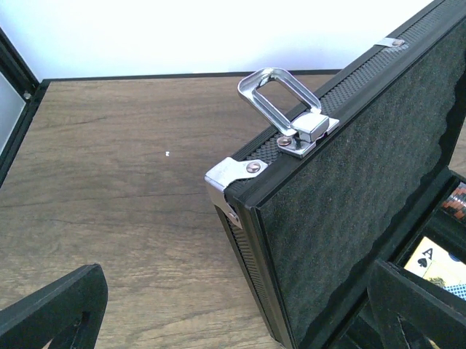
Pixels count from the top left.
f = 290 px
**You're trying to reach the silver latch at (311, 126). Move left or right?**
right

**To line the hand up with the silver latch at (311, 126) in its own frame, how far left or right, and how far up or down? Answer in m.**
right by 0.029; up by 0.042

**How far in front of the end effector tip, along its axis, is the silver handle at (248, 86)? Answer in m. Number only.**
0.057

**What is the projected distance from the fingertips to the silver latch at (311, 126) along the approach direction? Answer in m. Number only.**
0.038

